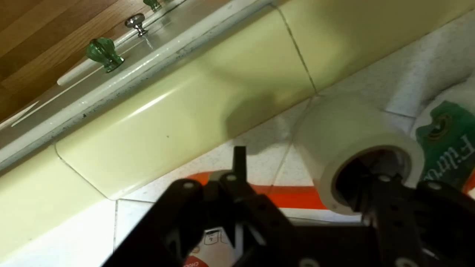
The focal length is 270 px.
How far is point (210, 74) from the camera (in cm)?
15.1
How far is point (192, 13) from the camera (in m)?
0.30
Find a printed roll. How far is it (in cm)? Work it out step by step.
Pixel: (345, 132)
Opposite edges: (308, 170), (397, 128)
Span in pixels = √((397 − 308)² + (170 − 128)²) = 98 px
Physical span ≈ 4.9 cm
Depth = focal length × physical span ÷ span in pixels = 270 × 4.9 ÷ 98 = 13.5 cm
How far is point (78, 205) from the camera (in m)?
0.19
